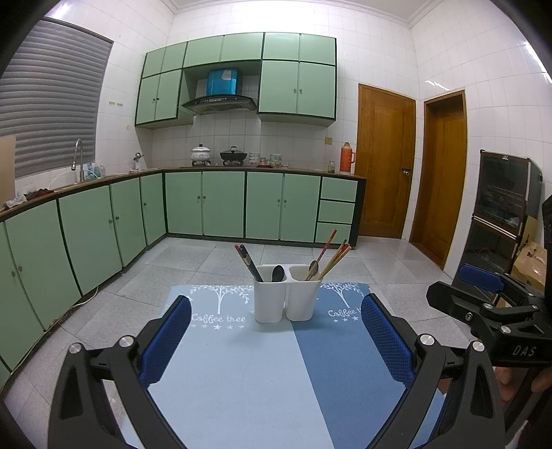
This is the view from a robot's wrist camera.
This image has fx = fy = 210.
**Question:** Please tell me the depth of the point at 367,121 as seen from the camera. Measure in feet. Leave out the unit.
**Answer:** 7.2

**Question:** How far does the camera sit from the point at 119,255, in feet? Leave out the unit.
**Answer:** 4.5

**Question:** Given the point at 153,188 and the point at 200,230, return the one farther from the camera.
**Answer:** point at 200,230

**Question:** How far from the camera would you say the point at 383,259 is, in feet? Leave out the unit.
**Answer:** 6.6

**Question:** How far into the scene is the point at 192,252, counting from the camera, in feet? Leave out the unit.
**Answer:** 6.4

**Question:** How much distance lies between the point at 192,252 and the point at 200,230, point to point, in feet? Leave out the unit.
**Answer:** 1.2

